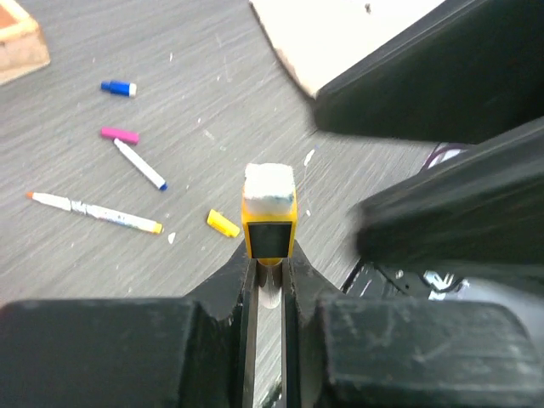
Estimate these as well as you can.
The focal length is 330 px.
> Between pixel (368, 150) and pixel (195, 231), which is further from where the shot was taken?
pixel (368, 150)
> What is the distance between the camera and pixel (349, 204)? I need it in cm.
49.4
> Between pixel (50, 75) and pixel (116, 31), what's closest to the camera?
pixel (50, 75)
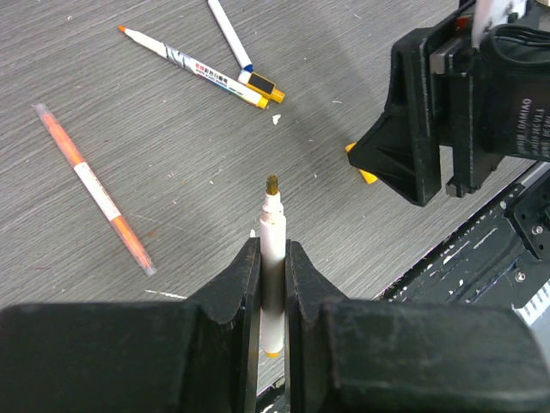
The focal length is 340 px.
> Between pixel (528, 59) and pixel (304, 165), which is further from where the shot was taken?
pixel (304, 165)
> What is the distance between the camera and pixel (425, 118)? I need it in cm.
17.2
> Between pixel (406, 85) and pixel (341, 120), what's closest to the camera?
pixel (406, 85)
